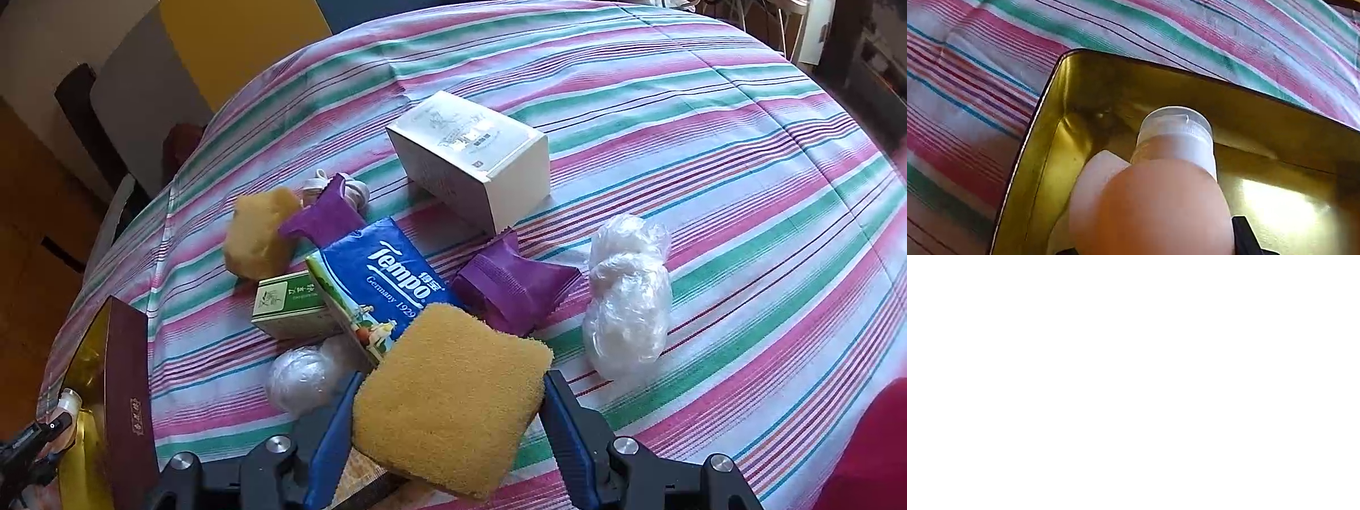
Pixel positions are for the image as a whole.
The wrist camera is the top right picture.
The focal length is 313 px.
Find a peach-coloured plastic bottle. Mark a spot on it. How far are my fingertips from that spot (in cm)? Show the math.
Where the fingertips would meet: at (1166, 221), depth ~ 13.1 cm
Peach-coloured plastic bottle: at (1159, 233), depth ~ 9.0 cm
Forward = object depth - fingertip depth = 9.0 - 13.1 = -4.1 cm
Right of the fingertips ~ -0.2 cm
Down from the fingertips ~ -0.7 cm
Total distance = sqrt(forward**2 + right**2 + down**2) = sqrt((-4.1)**2 + (-0.2)**2 + (-0.7)**2) = 4.2 cm
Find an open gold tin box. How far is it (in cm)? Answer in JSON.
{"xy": [1302, 217], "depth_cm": 19.3}
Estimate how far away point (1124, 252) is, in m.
0.09
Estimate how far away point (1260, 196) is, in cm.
19.0
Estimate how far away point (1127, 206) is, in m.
0.09
